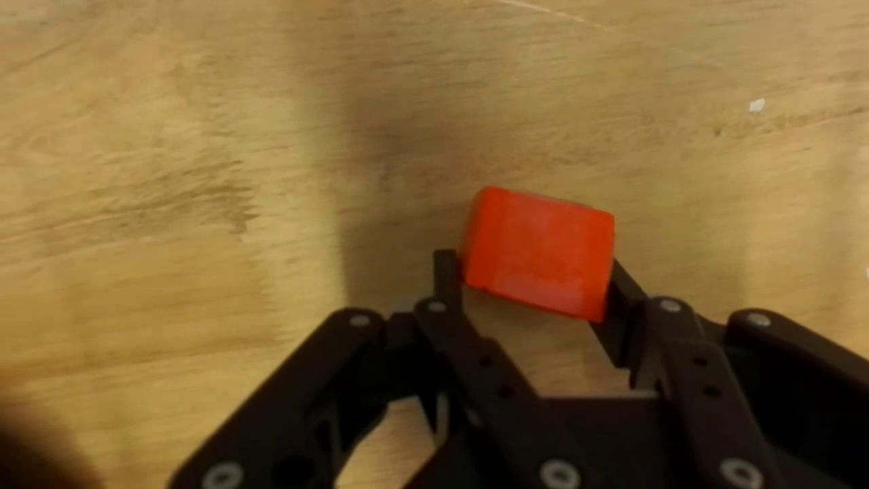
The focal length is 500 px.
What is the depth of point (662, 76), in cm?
16.3
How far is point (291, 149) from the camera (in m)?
0.169
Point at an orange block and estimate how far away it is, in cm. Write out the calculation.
Location: (540, 254)
Opposite edges: (527, 303), (552, 198)
Apparent size = √((552 - 527)² + (303 - 198)²) = 108 px
True size ≈ 3.1 cm
Depth = focal length × true size / apparent size = 500 × 3.1 / 108 = 14.4 cm
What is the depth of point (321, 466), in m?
0.081
